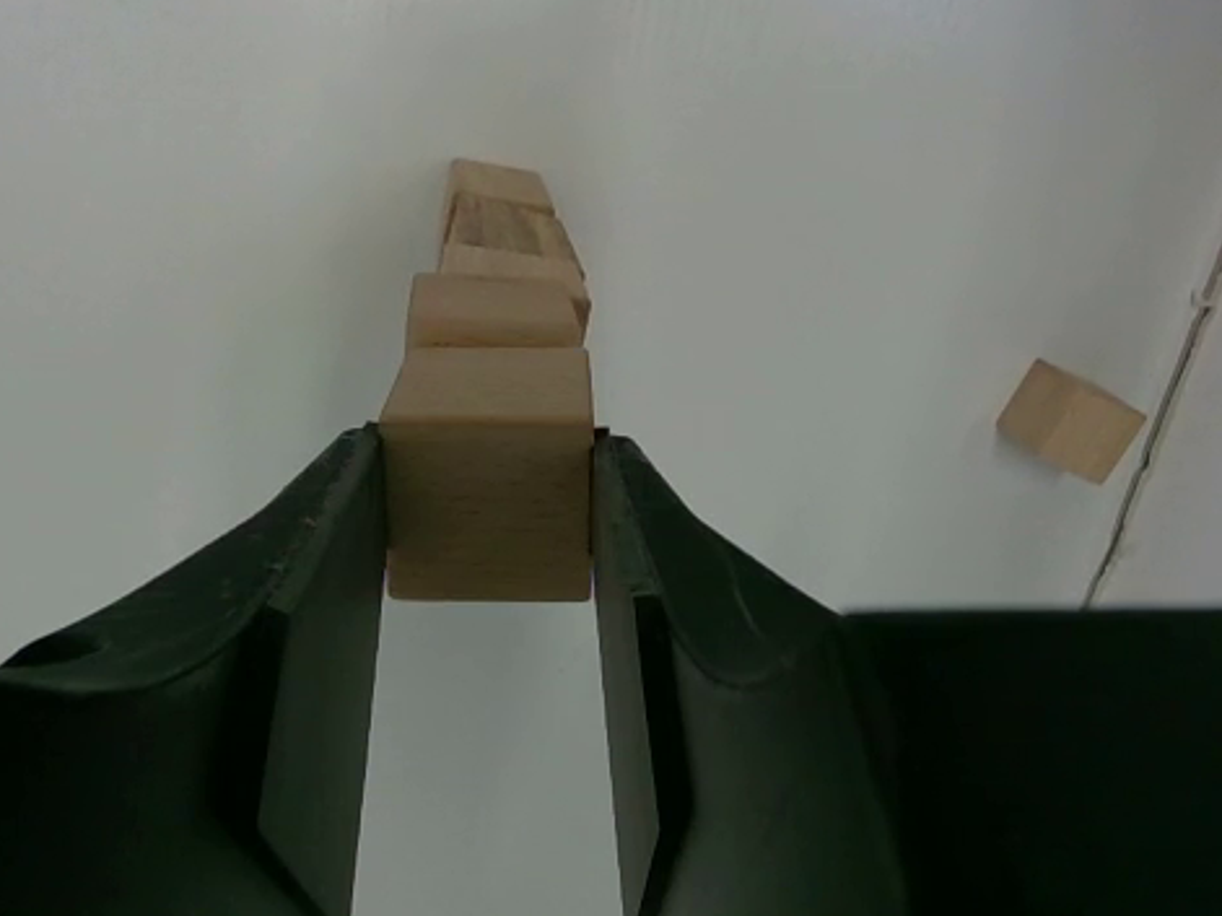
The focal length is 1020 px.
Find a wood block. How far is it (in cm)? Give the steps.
Location: (1059, 416)
Edges: (1046, 461), (1092, 386)
Size in pixels = √((1092 - 1046)² + (461 - 386)²) = 88 px
Real size ≈ 3.0 cm
Depth = focal length × real size / size in pixels = 1020 × 3.0 / 88 = 34.8 cm
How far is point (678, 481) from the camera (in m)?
0.382
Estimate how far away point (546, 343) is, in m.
0.183
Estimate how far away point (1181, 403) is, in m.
0.382
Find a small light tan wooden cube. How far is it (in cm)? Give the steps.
Location: (460, 312)
Edges: (408, 311), (571, 309)
Size in pixels = √((571 - 408)² + (311 - 309)²) = 163 px
Real size ≈ 3.0 cm
Depth = focal length × real size / size in pixels = 1020 × 3.0 / 163 = 18.8 cm
